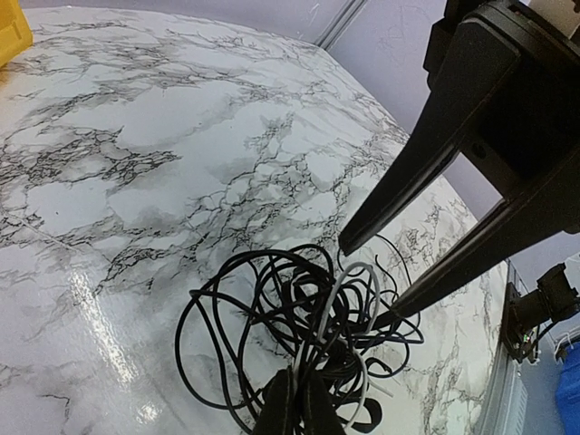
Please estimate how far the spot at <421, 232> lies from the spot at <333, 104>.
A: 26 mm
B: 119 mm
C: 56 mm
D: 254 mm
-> D: 254 mm
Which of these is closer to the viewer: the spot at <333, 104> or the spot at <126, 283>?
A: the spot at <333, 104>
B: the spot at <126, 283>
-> B: the spot at <126, 283>
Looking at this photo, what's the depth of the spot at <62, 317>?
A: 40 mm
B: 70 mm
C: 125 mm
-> C: 125 mm
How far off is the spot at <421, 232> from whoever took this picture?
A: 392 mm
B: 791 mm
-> A: 392 mm
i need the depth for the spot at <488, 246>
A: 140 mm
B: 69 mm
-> B: 69 mm
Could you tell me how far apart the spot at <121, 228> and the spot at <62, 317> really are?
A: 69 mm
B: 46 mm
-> A: 69 mm
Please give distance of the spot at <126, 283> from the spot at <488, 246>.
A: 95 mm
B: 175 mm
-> B: 175 mm
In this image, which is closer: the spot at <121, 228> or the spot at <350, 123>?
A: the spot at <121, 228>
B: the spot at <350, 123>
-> A: the spot at <121, 228>
